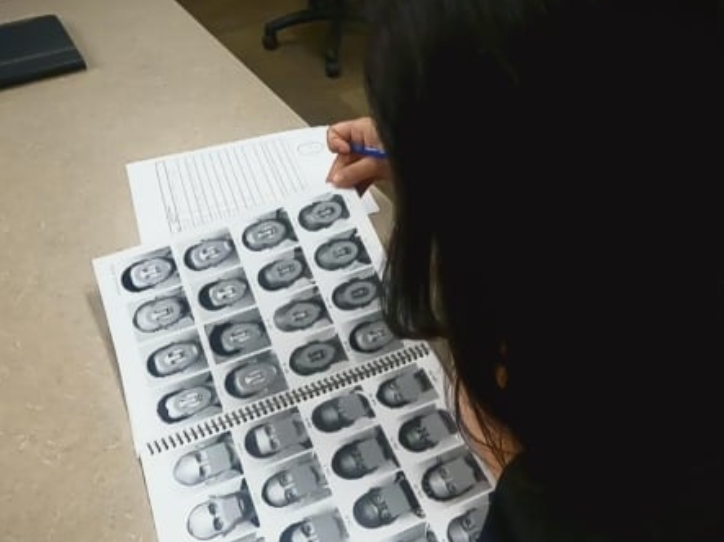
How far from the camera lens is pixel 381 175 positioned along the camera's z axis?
2.68 ft

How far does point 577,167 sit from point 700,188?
0.22 feet

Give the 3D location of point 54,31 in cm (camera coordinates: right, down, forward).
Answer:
(-38, -30, 110)

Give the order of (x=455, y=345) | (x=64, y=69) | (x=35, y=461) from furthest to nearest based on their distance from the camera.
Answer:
(x=64, y=69) > (x=35, y=461) > (x=455, y=345)

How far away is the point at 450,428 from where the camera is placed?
61 centimetres

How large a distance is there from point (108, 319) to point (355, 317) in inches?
7.8

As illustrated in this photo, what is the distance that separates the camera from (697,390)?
469mm

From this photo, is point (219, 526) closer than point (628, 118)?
No

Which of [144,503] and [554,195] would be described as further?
[144,503]

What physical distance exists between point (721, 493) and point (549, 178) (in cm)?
20

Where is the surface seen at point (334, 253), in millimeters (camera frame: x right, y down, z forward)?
(-23, -15, 742)

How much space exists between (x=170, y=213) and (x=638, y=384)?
50 cm

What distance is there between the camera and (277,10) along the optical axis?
9.15 feet

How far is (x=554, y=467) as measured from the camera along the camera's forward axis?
1.65ft

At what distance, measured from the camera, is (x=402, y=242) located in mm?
515

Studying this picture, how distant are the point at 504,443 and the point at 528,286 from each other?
155 millimetres

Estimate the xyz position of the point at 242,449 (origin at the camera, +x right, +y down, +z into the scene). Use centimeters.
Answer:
(-8, 13, 61)

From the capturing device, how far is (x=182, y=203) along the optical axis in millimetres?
838

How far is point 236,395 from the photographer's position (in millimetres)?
651

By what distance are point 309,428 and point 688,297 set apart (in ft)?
0.94

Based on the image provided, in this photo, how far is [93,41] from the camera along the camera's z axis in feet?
3.64

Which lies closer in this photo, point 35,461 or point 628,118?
point 628,118

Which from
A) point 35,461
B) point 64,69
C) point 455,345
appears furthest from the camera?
point 64,69
